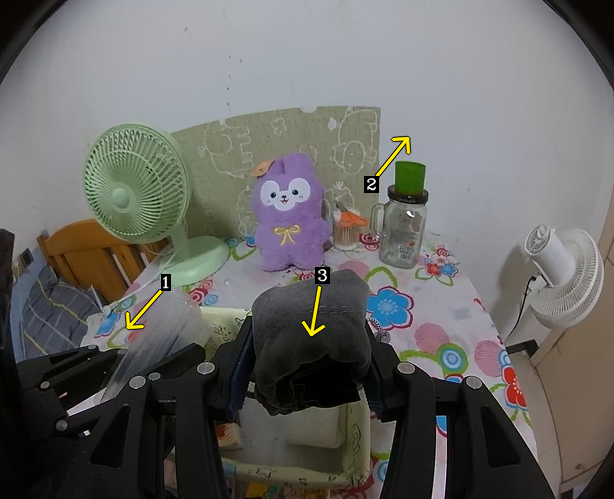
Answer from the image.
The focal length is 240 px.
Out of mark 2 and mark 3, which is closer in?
mark 3
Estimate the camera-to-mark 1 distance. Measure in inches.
about 13.0 inches
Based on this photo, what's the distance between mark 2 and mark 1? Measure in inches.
about 25.7 inches
